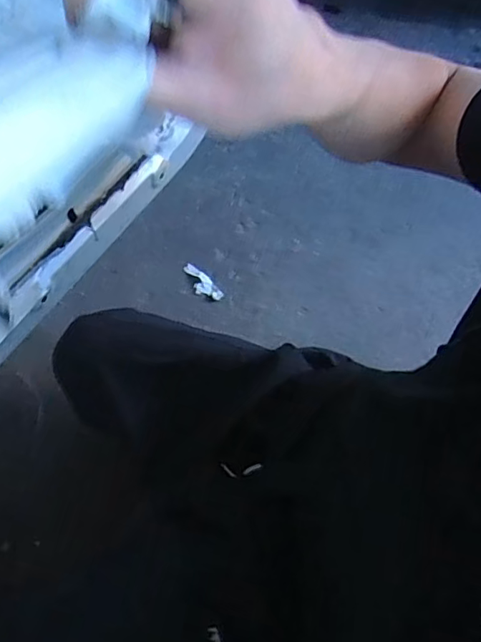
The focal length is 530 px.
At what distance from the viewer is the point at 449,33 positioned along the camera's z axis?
1.844 m

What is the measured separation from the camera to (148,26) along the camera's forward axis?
6.96 inches

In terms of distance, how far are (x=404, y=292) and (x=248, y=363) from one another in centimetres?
66.3

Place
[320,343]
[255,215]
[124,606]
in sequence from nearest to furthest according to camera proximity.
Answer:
[124,606], [320,343], [255,215]

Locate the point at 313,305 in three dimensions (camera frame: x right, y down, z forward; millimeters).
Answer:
(159, -36, 1172)

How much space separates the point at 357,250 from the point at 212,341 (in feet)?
2.162

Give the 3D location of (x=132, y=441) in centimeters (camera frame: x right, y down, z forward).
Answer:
(-15.0, 16.5, 73.3)

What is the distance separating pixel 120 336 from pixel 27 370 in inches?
13.01

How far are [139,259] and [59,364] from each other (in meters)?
0.399

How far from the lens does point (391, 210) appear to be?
1.341 m

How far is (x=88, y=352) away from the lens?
780 millimetres

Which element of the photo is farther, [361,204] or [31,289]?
[361,204]

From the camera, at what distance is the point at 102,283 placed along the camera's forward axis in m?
1.075

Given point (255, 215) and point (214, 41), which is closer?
point (214, 41)

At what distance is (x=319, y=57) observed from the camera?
0.249 meters

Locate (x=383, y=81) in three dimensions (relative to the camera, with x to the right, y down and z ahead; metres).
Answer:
(0.094, -0.158, 0.345)

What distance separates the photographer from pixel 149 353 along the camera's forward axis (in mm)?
736

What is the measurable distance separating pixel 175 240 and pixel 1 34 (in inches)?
36.57

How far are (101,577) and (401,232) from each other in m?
1.059

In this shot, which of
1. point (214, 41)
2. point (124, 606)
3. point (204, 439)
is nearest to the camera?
point (214, 41)

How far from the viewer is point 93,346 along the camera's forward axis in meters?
0.777

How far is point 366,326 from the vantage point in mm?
1166

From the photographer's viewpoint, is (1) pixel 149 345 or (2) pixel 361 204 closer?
(1) pixel 149 345
